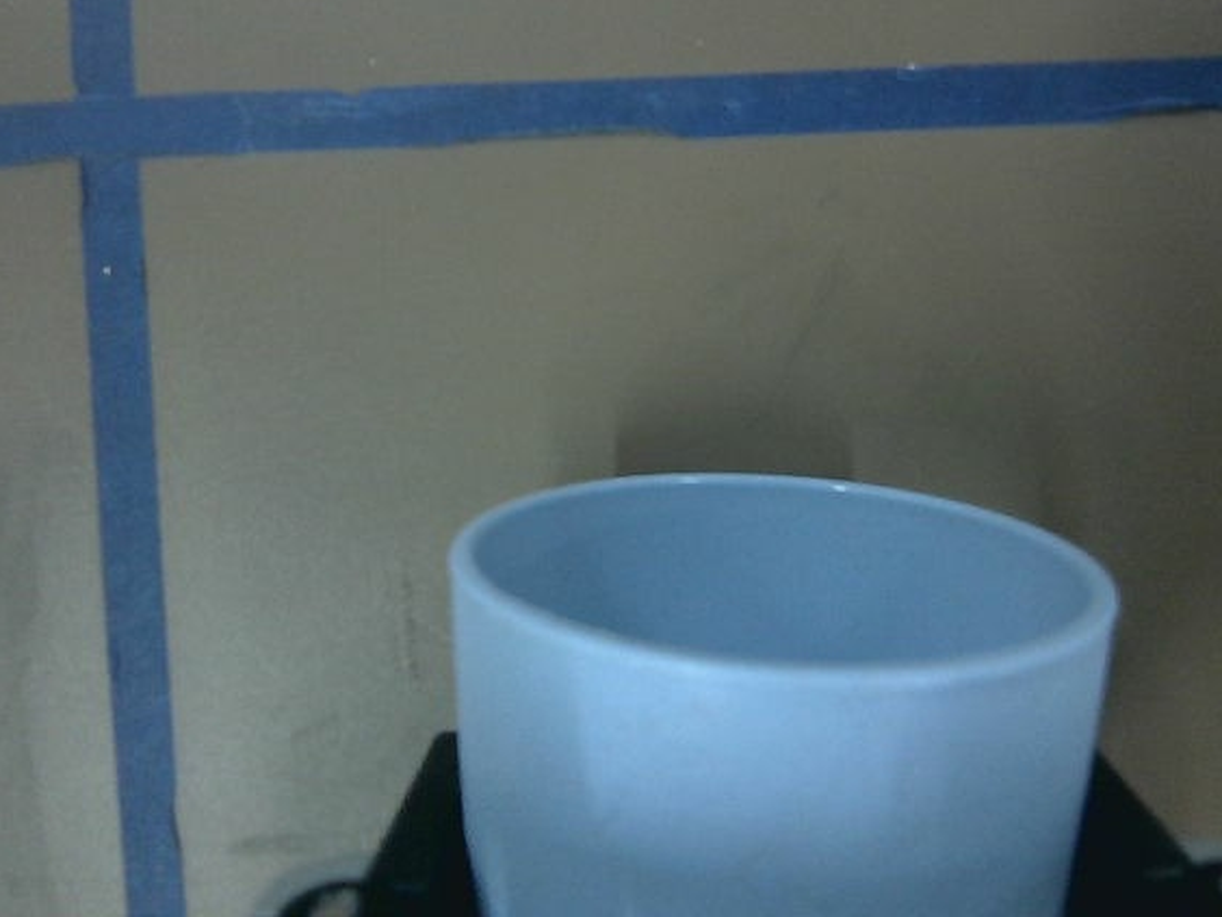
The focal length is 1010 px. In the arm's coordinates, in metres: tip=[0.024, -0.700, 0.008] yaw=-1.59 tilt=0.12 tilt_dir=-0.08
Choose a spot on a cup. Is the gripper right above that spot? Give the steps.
Cup: at (755, 694)
Going straight down, the gripper lands at: (747, 746)
Error right in the picture ≈ -0.004 m
Error up in the picture ≈ 0.027 m
Picture right, in the arm's axes = (cos(yaw), sin(yaw)) = (cos(-1.59), sin(-1.59)) = (-0.019, -1.000)
Picture up, in the arm's axes = (-sin(yaw), cos(yaw)) = (1.000, -0.019)
Move = error right × picture right + error up × picture up = -0.004 × (-0.019, -1.000) + 0.027 × (1.000, -0.019) = (0.027, 0.003) m
Target = tip + move = (0.024, -0.700) + (0.027, 0.003) = (0.051, -0.697) m
Distance to move = √(0.027² + 0.003²) = 0.027 m
Lined up (within 0.02 m)? 0.027 ≥ 0.02, so no
